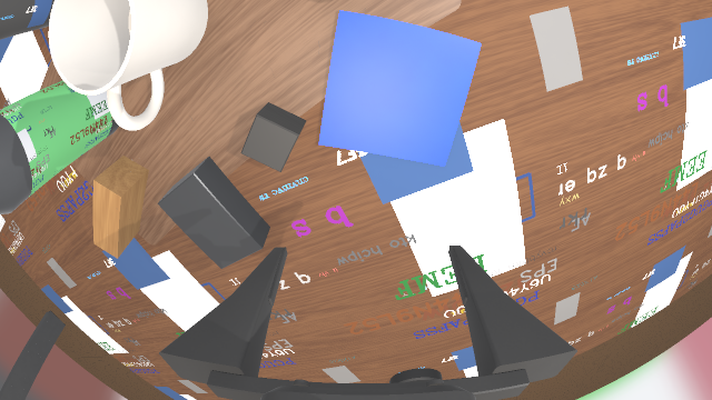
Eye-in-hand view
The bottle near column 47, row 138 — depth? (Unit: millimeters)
141 mm

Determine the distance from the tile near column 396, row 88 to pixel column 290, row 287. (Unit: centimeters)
24.1 cm

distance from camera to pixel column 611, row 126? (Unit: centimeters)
22.9 cm

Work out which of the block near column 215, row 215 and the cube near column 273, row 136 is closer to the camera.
The cube

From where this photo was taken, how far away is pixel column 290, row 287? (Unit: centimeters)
34.1 cm

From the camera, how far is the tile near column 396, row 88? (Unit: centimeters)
21.9 cm

